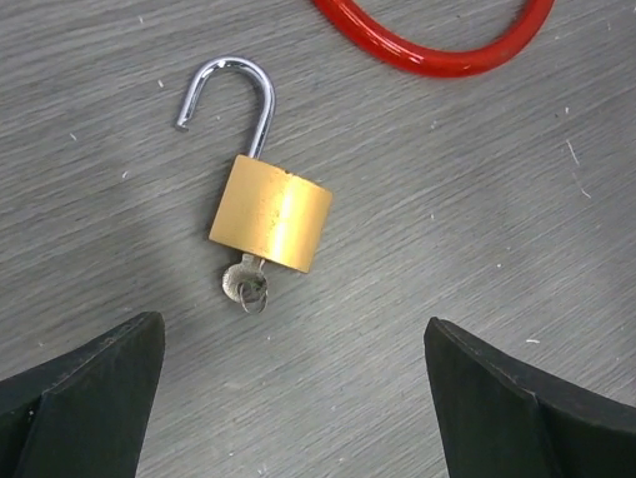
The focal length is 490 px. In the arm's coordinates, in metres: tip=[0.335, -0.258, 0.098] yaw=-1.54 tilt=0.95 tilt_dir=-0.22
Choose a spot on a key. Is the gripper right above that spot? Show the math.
Key: pixel (246, 284)
Spot straight below the gripper: (236, 311)
Error right in the picture ≈ 0.002 m
Error up in the picture ≈ 0.013 m
Picture right, in the arm's axes = (cos(yaw), sin(yaw)) = (cos(-1.54), sin(-1.54)) = (0.031, -1.000)
Picture up, in the arm's axes = (-sin(yaw), cos(yaw)) = (1.000, 0.031)
Move = error right · picture right + error up · picture up = 0.002 · (0.031, -1.000) + 0.013 · (1.000, 0.031) = (0.013, -0.002) m
New position = tip + move = (0.335, -0.258) + (0.013, -0.002) = (0.348, -0.260) m
Distance to move = √(0.013² + (-0.002)²) = 0.013 m
Lined up (within 0.02 m)? 0.013 < 0.02, so yes
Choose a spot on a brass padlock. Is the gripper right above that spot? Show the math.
Brass padlock: pixel (270, 213)
Spot straight below the gripper: (236, 311)
Error right in the picture ≈ 0.010 m
Error up in the picture ≈ 0.044 m
Picture right, in the arm's axes = (cos(yaw), sin(yaw)) = (cos(-1.54), sin(-1.54)) = (0.031, -1.000)
Picture up, in the arm's axes = (-sin(yaw), cos(yaw)) = (1.000, 0.031)
Move = error right · picture right + error up · picture up = 0.010 · (0.031, -1.000) + 0.044 · (1.000, 0.031) = (0.044, -0.009) m
New position = tip + move = (0.335, -0.258) + (0.044, -0.009) = (0.379, -0.267) m
Distance to move = √(0.044² + (-0.009)²) = 0.045 m
Lined up (within 0.02 m)? 0.045 ≥ 0.02, so no
